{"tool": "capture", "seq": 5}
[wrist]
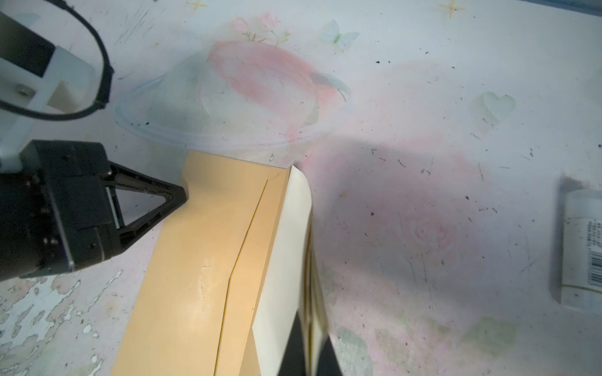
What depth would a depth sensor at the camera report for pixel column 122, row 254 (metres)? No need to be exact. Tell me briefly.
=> Estimated at 0.21 metres.
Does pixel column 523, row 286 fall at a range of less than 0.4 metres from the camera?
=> Yes
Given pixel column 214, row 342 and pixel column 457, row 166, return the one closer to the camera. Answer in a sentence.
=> Pixel column 214, row 342 is nearer the lens.
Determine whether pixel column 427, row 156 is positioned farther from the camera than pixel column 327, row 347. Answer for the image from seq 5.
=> Yes
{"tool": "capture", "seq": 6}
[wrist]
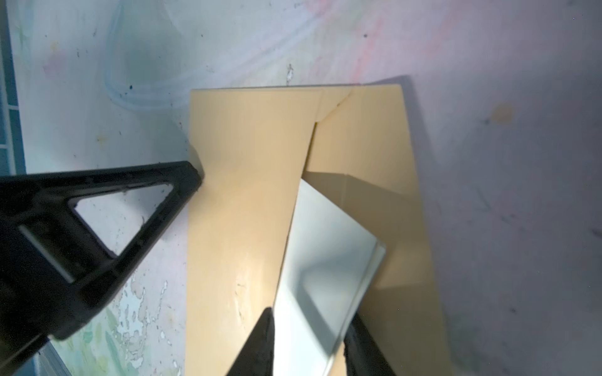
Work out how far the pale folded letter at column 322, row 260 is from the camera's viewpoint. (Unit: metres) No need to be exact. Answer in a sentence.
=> The pale folded letter at column 322, row 260 sits about 0.09 metres away.
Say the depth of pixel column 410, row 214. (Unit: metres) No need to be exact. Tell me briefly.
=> About 0.08 metres from the camera.
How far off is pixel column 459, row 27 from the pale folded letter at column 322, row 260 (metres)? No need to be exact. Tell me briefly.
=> About 0.09 metres apart.
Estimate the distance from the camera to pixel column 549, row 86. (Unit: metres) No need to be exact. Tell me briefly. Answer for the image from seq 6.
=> Somewhere near 0.06 metres.
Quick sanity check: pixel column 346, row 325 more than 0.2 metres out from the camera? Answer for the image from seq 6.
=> No
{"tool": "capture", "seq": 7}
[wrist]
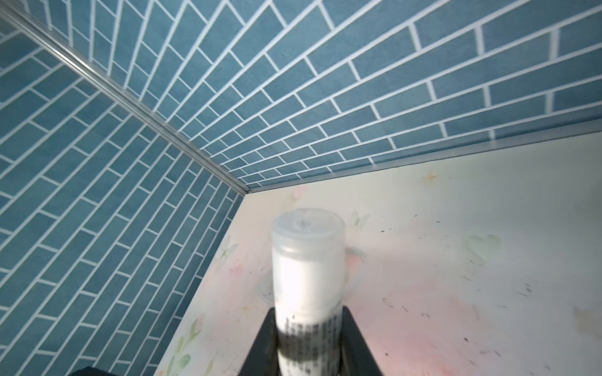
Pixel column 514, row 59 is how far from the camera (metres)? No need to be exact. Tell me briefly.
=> 0.27 metres from the camera.
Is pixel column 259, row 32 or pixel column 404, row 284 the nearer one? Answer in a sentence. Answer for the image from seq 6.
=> It's pixel column 404, row 284.
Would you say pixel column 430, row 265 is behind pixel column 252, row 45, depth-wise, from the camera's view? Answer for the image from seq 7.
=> No
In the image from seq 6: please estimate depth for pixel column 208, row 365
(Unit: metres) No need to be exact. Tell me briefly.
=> Approximately 0.16 metres.
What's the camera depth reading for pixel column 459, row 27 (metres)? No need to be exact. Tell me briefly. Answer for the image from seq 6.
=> Somewhere near 0.07 metres.
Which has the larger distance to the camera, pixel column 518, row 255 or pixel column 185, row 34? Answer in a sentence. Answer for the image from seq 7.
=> Pixel column 185, row 34 sits farther back.
